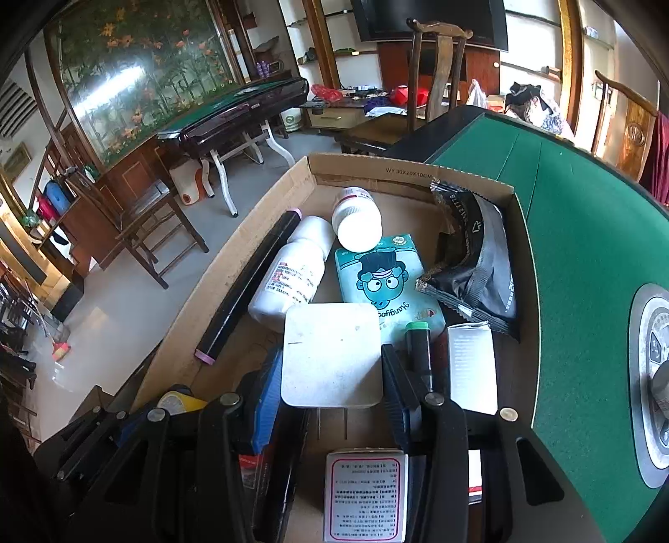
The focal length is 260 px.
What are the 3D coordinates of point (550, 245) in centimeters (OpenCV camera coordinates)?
(20.8, -3.5, 17.7)

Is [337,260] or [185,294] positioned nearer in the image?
[337,260]

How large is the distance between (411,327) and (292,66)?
311.0 centimetres

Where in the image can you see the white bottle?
(288, 272)

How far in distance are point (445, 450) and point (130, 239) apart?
1729 mm

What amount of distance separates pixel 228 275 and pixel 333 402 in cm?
12.4

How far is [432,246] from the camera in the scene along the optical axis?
7.42 inches

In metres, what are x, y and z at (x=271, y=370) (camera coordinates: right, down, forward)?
(-0.024, 0.035, 0.097)

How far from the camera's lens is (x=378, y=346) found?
0.110 metres

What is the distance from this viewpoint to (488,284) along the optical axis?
12.6 cm

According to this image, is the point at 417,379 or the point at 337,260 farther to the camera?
the point at 337,260

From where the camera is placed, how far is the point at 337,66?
6.345 feet

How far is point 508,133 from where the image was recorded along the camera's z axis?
1.066 feet

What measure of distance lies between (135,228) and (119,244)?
116.2 cm

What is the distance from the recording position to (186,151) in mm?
1092

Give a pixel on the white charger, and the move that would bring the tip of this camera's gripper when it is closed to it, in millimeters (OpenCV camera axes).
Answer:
(331,356), offset (-1, -5, -21)

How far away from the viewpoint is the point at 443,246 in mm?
182

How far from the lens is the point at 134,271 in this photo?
1.600 metres
